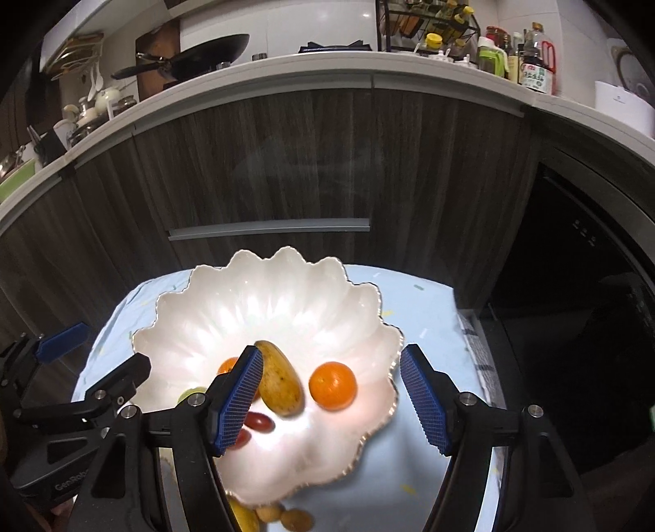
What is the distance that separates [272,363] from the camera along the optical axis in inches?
8.45

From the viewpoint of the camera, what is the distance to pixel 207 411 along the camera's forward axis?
0.069 m

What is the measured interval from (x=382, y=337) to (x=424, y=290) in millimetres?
128

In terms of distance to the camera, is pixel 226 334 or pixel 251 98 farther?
pixel 251 98

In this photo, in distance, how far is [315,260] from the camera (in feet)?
2.207

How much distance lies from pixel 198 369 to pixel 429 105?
0.587 meters

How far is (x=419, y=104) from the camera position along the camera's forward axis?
0.383 m

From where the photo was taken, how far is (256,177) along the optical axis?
517 millimetres

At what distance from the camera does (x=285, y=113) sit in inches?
16.31

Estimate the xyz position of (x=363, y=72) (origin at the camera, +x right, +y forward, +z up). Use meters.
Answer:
(0.060, 0.347, 0.394)

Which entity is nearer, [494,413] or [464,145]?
[494,413]

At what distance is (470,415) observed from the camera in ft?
0.209

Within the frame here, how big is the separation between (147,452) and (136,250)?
2.885ft

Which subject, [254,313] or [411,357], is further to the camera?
[254,313]

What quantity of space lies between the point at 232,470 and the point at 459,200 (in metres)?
0.641

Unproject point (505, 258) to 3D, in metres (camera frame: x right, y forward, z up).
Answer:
(0.482, 0.577, 0.068)

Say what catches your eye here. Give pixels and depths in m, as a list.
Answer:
- pale counter [328, 70]: 0.339 m
- mango [281, 379]: 0.205 m

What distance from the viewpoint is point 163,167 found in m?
0.483
